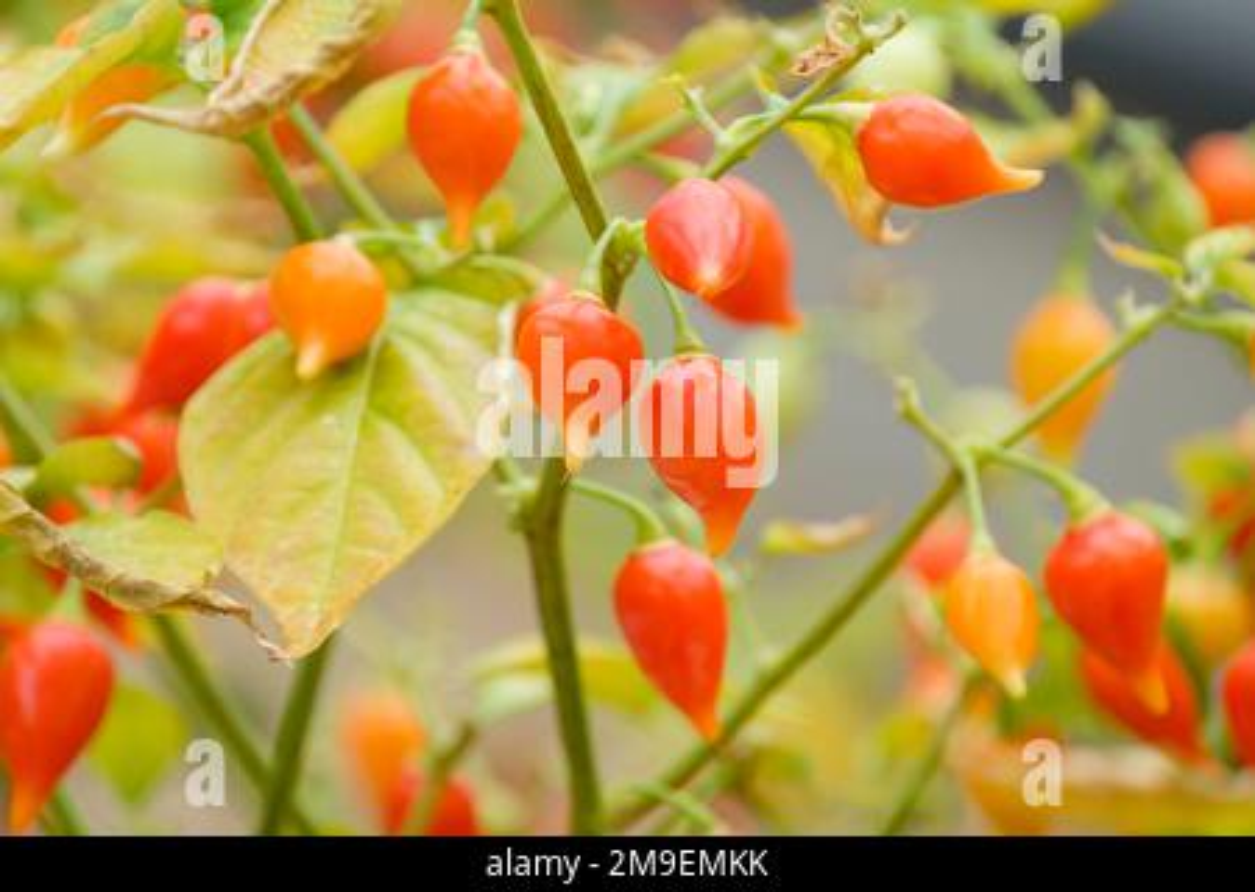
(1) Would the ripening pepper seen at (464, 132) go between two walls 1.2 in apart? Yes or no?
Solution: yes
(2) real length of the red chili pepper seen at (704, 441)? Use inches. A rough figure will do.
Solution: 1 in
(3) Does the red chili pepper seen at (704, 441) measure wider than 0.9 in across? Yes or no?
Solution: no
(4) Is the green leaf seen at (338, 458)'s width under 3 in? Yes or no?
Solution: yes
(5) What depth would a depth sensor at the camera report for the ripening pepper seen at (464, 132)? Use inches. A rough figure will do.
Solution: 16 in
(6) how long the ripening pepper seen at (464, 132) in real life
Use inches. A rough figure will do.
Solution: 1 in
